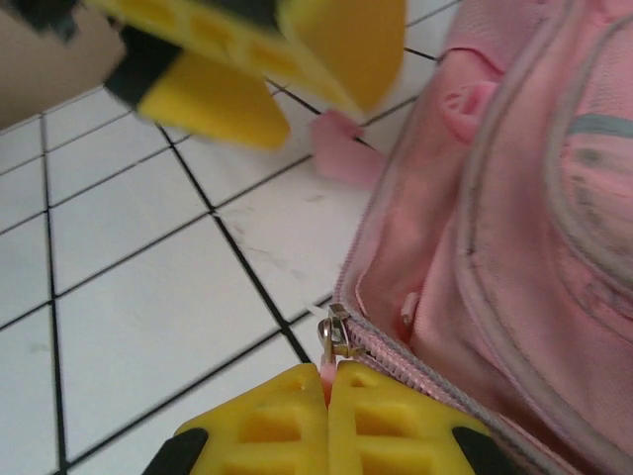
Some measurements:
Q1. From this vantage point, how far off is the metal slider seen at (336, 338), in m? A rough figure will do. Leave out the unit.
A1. 0.09

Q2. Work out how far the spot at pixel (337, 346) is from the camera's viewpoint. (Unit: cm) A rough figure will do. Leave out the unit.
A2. 9

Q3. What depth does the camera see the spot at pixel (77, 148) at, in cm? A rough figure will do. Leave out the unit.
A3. 34

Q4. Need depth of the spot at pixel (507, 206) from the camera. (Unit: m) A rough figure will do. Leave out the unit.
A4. 0.11

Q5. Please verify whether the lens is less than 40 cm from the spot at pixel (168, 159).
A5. Yep

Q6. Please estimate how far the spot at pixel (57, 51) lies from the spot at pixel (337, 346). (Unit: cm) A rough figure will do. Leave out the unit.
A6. 54

